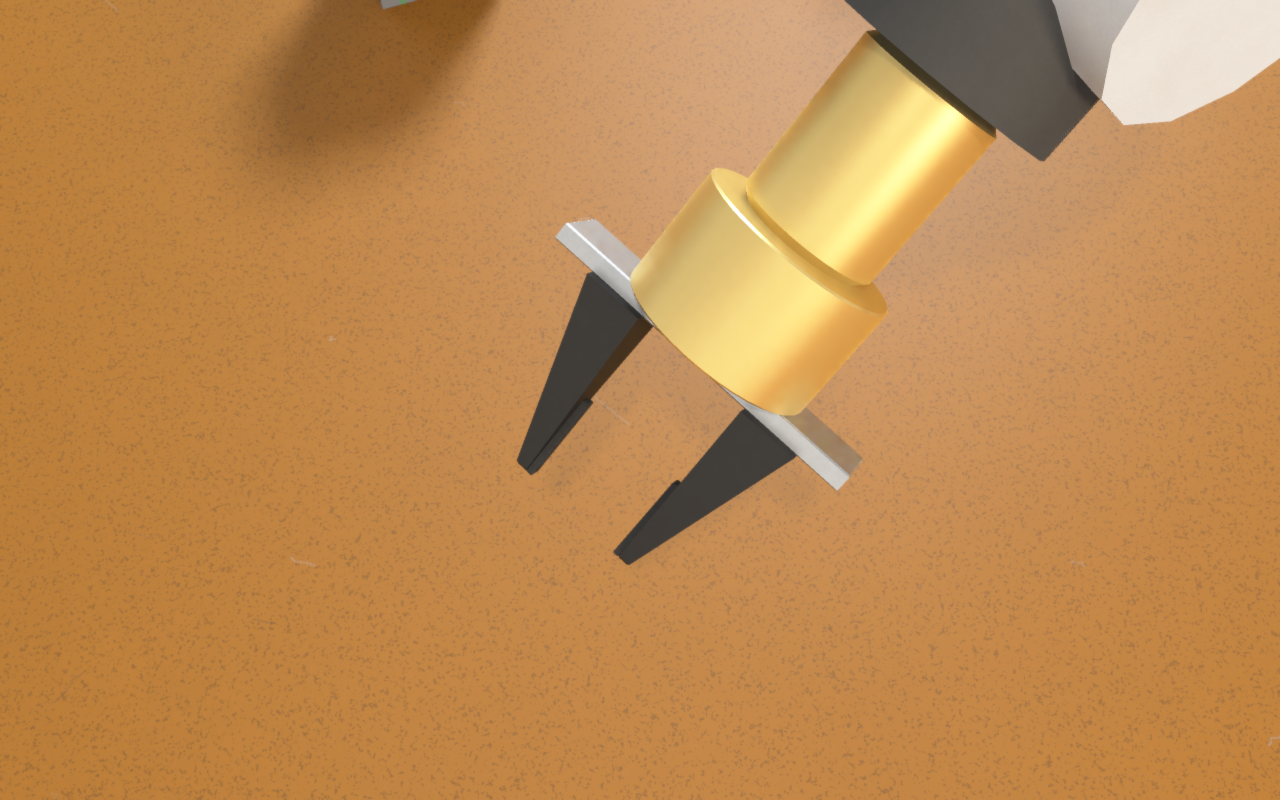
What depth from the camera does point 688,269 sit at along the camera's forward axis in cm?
34.9

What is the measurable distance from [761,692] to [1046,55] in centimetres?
31.1

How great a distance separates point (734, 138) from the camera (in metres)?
0.683

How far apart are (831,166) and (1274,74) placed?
47.4 centimetres

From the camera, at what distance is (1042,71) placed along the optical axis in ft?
1.024

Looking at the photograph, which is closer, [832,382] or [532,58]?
[832,382]

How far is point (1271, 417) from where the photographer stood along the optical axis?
602 mm

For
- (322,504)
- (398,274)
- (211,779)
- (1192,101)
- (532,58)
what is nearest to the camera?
(1192,101)

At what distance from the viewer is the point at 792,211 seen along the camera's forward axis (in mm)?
343

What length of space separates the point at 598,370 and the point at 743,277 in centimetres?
6.0

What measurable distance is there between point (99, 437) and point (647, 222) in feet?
0.905

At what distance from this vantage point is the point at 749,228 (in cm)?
33.9

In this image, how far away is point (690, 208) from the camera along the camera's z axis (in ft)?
1.173

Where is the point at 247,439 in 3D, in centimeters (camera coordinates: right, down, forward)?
(-17.8, 1.8, 60.3)

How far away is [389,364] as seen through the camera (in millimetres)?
621

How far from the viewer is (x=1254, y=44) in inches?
12.82

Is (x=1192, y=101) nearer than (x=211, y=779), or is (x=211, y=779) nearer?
(x=1192, y=101)

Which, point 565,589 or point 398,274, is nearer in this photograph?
point 565,589

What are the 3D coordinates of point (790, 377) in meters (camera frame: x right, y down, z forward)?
(0.040, -0.006, 0.353)

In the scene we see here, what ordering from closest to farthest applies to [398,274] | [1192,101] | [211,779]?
[1192,101] < [211,779] < [398,274]

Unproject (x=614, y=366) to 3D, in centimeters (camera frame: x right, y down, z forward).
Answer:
(-0.8, -1.0, 39.5)

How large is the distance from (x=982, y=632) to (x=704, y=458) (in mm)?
234

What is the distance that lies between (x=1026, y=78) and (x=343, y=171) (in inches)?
17.27
